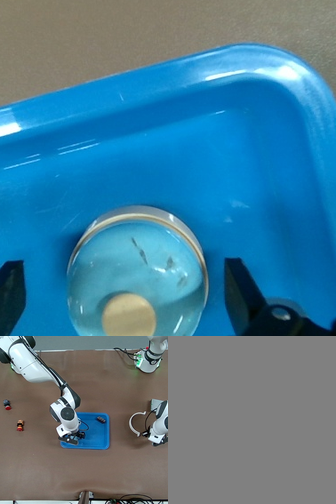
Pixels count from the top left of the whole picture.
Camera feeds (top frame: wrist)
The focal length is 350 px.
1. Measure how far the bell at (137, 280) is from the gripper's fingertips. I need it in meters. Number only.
0.035
